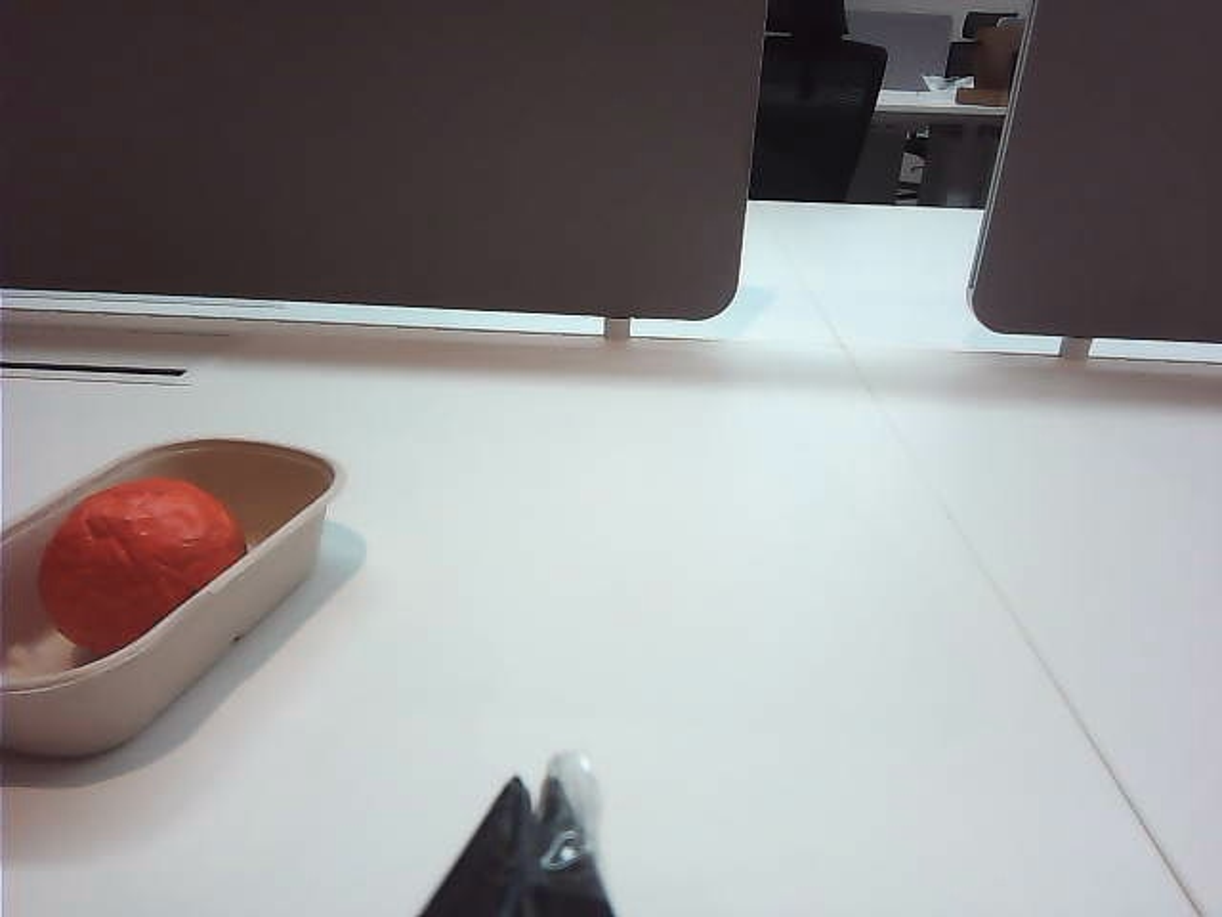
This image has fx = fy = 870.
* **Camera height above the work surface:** 24 cm
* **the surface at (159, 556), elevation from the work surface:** 6 cm
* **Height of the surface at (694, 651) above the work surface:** 0 cm
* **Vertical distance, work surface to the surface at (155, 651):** 4 cm
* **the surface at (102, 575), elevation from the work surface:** 5 cm
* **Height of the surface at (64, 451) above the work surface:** 0 cm
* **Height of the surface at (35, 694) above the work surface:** 5 cm
